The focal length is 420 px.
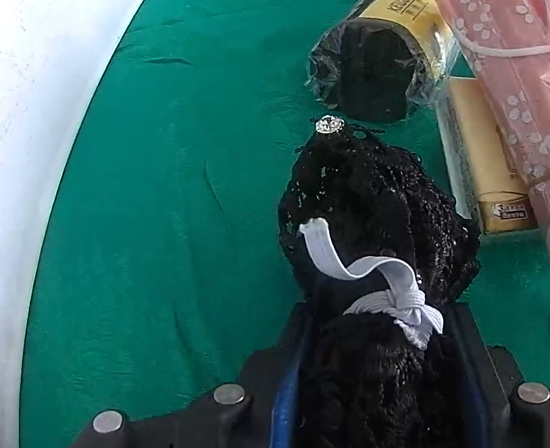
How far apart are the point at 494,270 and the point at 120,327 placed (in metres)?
0.149

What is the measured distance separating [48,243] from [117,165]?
0.165 ft

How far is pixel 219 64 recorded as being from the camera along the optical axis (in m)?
0.234

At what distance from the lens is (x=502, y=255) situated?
0.511 feet

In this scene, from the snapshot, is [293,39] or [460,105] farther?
[293,39]

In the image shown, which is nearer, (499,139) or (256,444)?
(256,444)

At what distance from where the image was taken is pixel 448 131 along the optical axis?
168mm

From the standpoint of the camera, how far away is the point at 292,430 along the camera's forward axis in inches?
3.13

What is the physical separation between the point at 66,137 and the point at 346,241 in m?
0.163

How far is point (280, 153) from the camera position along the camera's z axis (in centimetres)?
19.1

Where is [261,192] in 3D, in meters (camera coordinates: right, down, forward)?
(-0.006, -0.013, 0.179)

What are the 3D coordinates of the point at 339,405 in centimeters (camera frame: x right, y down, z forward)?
(1.2, 4.0, 8.5)

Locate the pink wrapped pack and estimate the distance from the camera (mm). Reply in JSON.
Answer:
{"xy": [542, 121], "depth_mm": 125}

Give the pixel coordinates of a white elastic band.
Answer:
(408, 299)

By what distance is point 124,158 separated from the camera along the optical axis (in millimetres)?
194

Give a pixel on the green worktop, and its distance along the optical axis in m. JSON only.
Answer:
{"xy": [184, 121], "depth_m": 0.206}

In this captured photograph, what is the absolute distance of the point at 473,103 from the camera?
0.155 metres

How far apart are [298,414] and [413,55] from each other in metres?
0.141

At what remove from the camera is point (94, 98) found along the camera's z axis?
0.223 meters

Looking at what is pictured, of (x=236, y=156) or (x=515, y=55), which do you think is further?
(x=236, y=156)
